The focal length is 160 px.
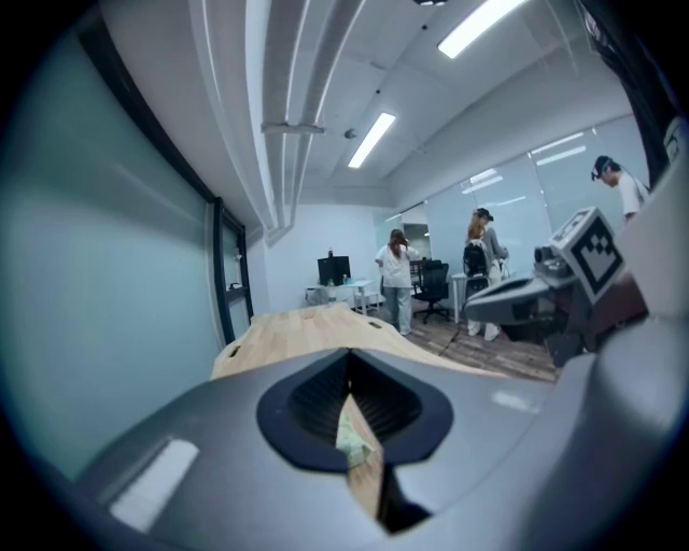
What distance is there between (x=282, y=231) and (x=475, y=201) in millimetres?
3262

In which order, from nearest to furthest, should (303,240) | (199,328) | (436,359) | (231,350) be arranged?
(436,359), (231,350), (199,328), (303,240)

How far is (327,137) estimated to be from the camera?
6.639 ft

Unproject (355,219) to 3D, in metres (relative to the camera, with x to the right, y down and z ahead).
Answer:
(0.210, -1.093, 3.295)

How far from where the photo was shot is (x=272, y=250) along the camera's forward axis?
8.748ft

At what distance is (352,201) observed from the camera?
129.37 inches

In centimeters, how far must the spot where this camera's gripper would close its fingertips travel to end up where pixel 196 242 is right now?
127.6

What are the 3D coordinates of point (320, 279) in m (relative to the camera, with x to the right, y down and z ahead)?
(-0.397, 0.125, 2.513)

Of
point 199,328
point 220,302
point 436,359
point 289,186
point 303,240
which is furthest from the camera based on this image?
point 303,240

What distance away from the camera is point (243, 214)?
1.483m

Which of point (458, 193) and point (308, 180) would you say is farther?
point (308, 180)

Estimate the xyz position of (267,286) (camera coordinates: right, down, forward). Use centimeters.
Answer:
(-97.9, 19.5, 191.7)

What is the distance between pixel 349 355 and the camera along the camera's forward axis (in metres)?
0.104

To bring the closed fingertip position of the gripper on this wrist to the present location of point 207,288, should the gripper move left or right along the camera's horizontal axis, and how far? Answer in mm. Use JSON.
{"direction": "left", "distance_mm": 1017}

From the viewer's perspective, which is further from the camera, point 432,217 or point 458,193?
point 432,217

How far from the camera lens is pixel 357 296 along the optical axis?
3.078 metres

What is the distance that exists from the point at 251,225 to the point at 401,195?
10.519 ft

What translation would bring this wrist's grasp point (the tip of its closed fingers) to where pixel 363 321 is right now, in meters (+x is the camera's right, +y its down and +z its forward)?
(0.086, 0.215, 0.736)

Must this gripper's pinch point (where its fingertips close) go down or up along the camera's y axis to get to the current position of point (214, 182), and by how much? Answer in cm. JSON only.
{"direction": "up", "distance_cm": 66.5}

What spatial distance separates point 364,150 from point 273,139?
1772mm

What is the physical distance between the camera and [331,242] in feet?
10.080

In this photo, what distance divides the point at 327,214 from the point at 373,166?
1442 millimetres

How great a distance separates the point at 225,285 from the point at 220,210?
0.605 m

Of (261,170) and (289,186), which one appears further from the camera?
(289,186)

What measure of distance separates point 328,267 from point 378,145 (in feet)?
7.604

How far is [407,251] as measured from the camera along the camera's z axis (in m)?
2.154

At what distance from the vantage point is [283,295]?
106.13 inches
